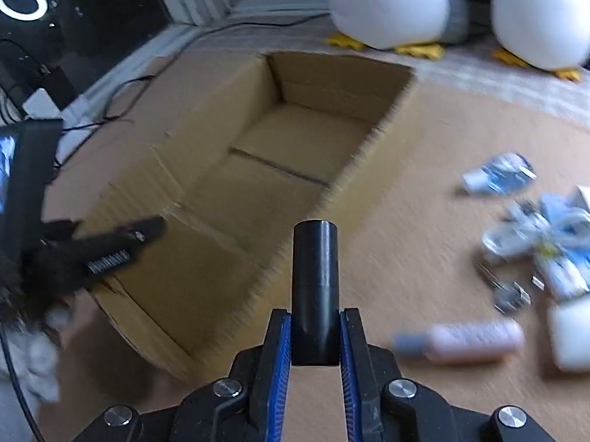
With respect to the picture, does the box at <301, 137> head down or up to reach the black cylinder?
Down

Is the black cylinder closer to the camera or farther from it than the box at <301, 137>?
Closer

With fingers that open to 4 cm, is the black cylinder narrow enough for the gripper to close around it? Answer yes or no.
Yes

